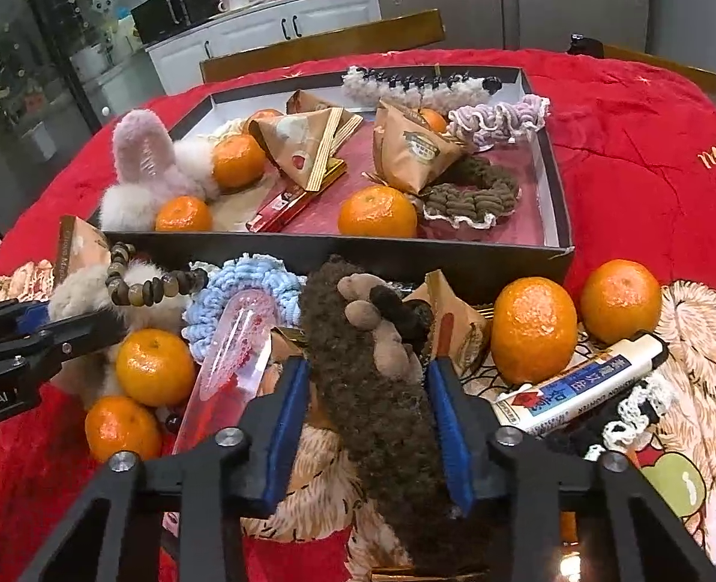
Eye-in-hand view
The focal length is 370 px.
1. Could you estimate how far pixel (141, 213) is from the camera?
approximately 20.0 centimeters
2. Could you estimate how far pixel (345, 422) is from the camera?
approximately 11.0 centimeters
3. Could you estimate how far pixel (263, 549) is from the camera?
approximately 11.4 centimeters
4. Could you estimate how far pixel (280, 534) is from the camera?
approximately 11.7 centimeters
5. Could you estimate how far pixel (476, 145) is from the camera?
approximately 19.1 centimeters
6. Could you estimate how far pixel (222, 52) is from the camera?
approximately 146.5 centimeters
